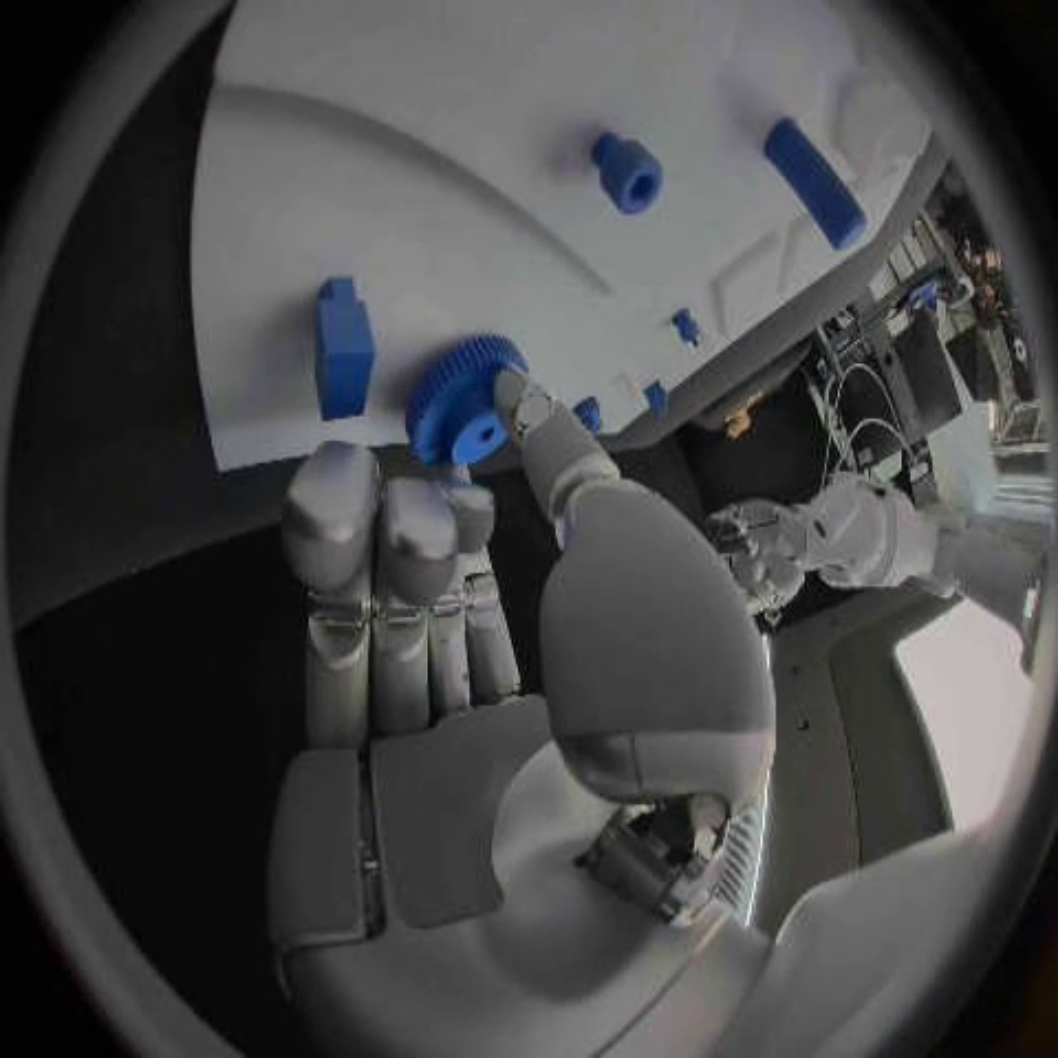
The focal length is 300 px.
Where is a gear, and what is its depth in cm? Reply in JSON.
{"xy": [459, 402], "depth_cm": 12.7}
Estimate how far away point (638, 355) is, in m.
0.194
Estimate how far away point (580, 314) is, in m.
0.126
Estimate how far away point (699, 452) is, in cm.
242.6
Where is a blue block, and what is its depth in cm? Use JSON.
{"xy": [342, 344], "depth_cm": 5.5}
